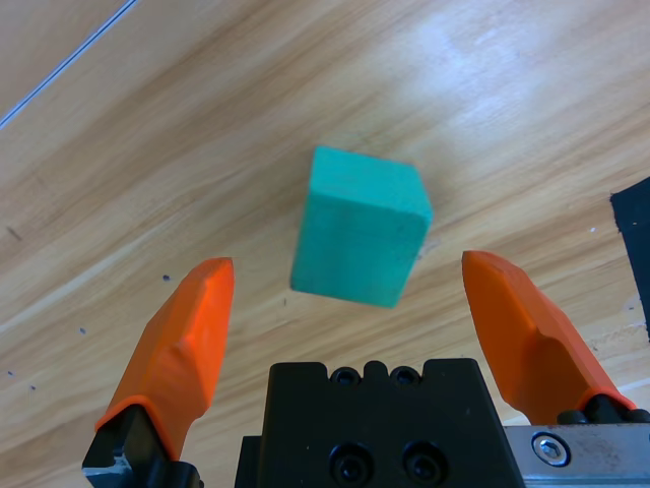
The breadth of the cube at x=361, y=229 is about 4 cm.
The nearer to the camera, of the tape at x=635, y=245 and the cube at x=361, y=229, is the cube.
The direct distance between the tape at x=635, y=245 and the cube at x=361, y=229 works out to 13 cm.
